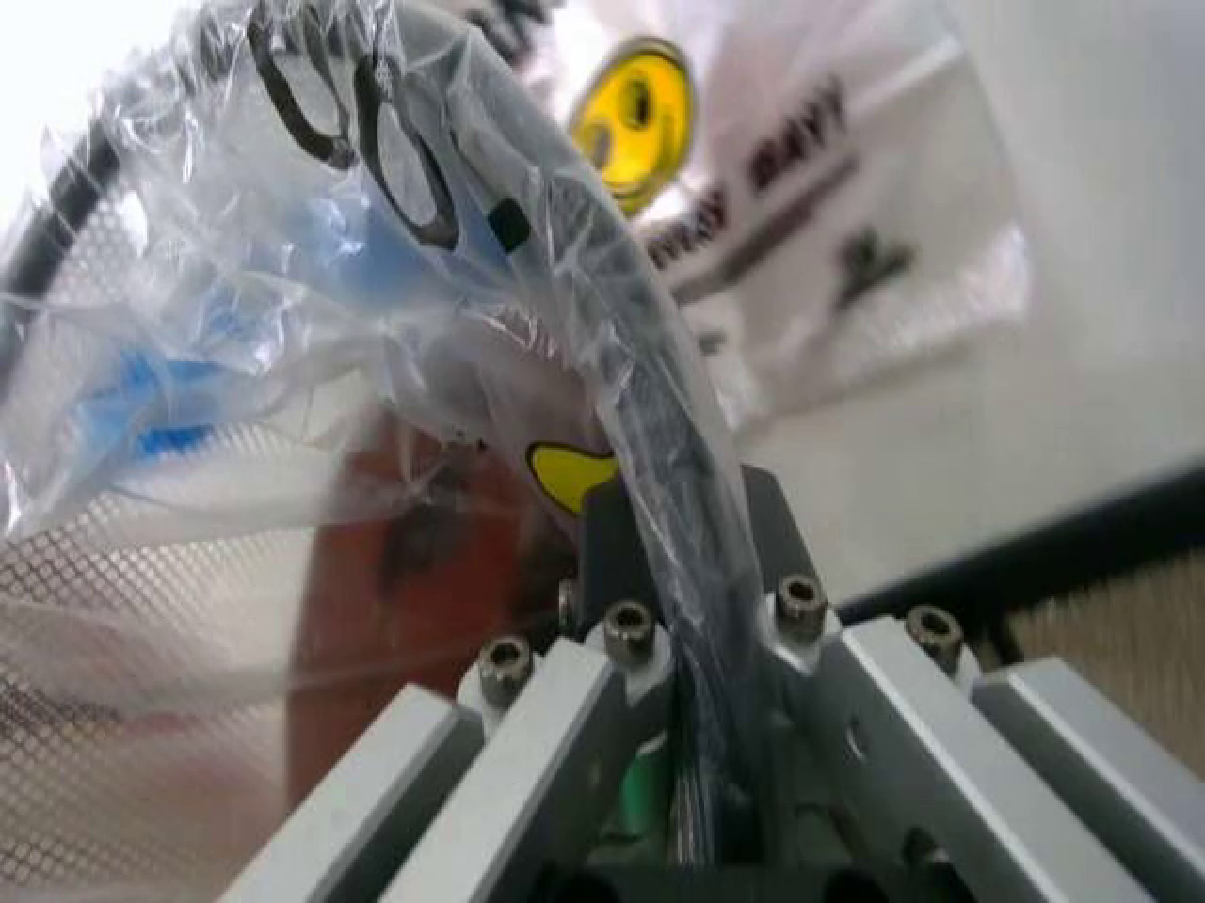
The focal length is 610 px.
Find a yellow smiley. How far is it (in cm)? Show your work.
Position in the image: (629, 126)
Endpoints: (594, 81), (682, 158)
Apparent size = sqrt((682 - 594)^2 + (158 - 81)^2) = 117 px
Physical size ≈ 6.5 cm
Depth = focal length * physical size / apparent size = 610 * 6.5 / 117 = 33.9 cm
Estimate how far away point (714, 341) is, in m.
0.397
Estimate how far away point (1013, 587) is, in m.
0.424
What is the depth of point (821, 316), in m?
0.356
